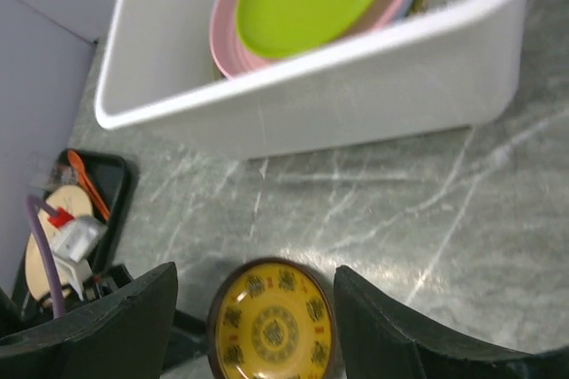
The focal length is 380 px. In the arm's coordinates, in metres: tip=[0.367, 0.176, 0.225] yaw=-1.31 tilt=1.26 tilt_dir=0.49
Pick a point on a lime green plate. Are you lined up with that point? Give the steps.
Lime green plate: pixel (276, 25)
Where the gripper would land if it went straight down: (412, 313)
Offset right in the image ~ -0.060 m
Offset up in the image ~ 0.245 m
Image right, in the arm's axes = (cos(yaw), sin(yaw)) = (cos(-1.31), sin(-1.31)) = (0.258, -0.966)
Image up, in the arm's axes = (-sin(yaw), cos(yaw)) = (0.966, 0.258)
Move = offset right * image right + offset up * image up = -0.060 * (0.258, -0.966) + 0.245 * (0.966, 0.258) = (0.221, 0.121) m
Goal = tip + move = (0.367, 0.176) + (0.221, 0.121) = (0.588, 0.297) m
Length of the move = sqrt(0.221**2 + 0.121**2) = 0.252 m
Lined up (within 0.02 m)? 0.252 >= 0.02, so no
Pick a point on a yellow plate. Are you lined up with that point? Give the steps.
Yellow plate: pixel (270, 313)
Where the gripper would land if it went straight down: (412, 313)
Offset right in the image ~ -0.138 m
Offset up in the image ~ 0.006 m
Image right, in the arm's axes = (cos(yaw), sin(yaw)) = (cos(-1.31), sin(-1.31)) = (0.258, -0.966)
Image up, in the arm's axes = (-sin(yaw), cos(yaw)) = (0.966, 0.258)
Move = offset right * image right + offset up * image up = -0.138 * (0.258, -0.966) + 0.006 * (0.966, 0.258) = (-0.030, 0.135) m
Goal = tip + move = (0.367, 0.176) + (-0.030, 0.135) = (0.337, 0.311) m
Length of the move = sqrt((-0.030)**2 + 0.135**2) = 0.138 m
Lined up (within 0.02 m)? 0.138 >= 0.02, so no
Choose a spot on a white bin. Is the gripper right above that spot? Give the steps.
White bin: pixel (440, 69)
Where the gripper would land if it went straight down: (412, 313)
Offset right in the image ~ 0.066 m
Offset up in the image ~ 0.125 m
Image right, in the arm's axes = (cos(yaw), sin(yaw)) = (cos(-1.31), sin(-1.31)) = (0.258, -0.966)
Image up, in the arm's axes = (-sin(yaw), cos(yaw)) = (0.966, 0.258)
Move = offset right * image right + offset up * image up = 0.066 * (0.258, -0.966) + 0.125 * (0.966, 0.258) = (0.138, -0.032) m
Goal = tip + move = (0.367, 0.176) + (0.138, -0.032) = (0.505, 0.144) m
Length of the move = sqrt(0.138**2 + (-0.032)**2) = 0.142 m
Lined up (within 0.02 m)? 0.142 >= 0.02, so no
